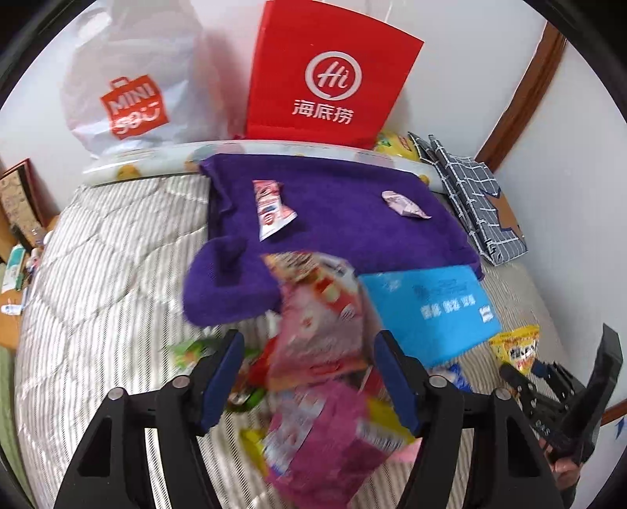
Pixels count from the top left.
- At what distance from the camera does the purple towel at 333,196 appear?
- 12.5 inches or so.
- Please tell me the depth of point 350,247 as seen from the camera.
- I'd estimate 10.6 inches.
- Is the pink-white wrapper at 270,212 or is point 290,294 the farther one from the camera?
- The pink-white wrapper at 270,212, I'd say.
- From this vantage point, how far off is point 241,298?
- I'd say 6.8 inches.
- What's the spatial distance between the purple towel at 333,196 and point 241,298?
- Approximately 8.2 inches.
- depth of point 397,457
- It's roughly 5.8 inches from the lens.
